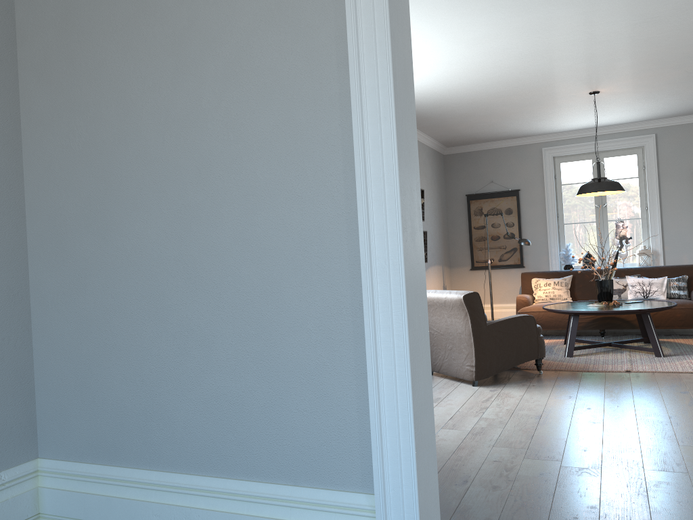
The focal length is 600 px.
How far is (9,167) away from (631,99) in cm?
644

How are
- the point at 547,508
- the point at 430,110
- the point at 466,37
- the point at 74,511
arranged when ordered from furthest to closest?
the point at 430,110
the point at 466,37
the point at 547,508
the point at 74,511

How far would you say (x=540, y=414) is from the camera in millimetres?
4030

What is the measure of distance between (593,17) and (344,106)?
10.4ft

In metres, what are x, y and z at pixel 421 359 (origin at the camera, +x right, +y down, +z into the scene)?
(0.25, 0.34, 1.95)

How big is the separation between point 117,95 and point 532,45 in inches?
141

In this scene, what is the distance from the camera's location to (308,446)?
2.00 m

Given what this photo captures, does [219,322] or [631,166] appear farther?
[631,166]

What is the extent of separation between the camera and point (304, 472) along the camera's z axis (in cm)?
201

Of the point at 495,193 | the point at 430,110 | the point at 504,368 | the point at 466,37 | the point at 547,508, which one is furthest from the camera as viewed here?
the point at 495,193

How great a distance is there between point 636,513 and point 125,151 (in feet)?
8.23

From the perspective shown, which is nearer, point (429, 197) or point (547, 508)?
point (547, 508)

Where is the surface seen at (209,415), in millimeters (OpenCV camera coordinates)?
(-494, 574, 2164)

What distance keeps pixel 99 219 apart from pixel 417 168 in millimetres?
1265

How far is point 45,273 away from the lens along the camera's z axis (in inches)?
98.0

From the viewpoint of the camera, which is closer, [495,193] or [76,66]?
[76,66]

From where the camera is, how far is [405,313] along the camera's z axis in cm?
184

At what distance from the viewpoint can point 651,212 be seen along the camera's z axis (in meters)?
8.01

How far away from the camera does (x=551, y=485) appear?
2.81 m

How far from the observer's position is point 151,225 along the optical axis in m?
2.26

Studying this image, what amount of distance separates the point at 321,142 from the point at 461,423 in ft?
8.49

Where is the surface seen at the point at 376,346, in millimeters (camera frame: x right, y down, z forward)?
(94, 281, 1868)

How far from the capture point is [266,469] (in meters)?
2.07
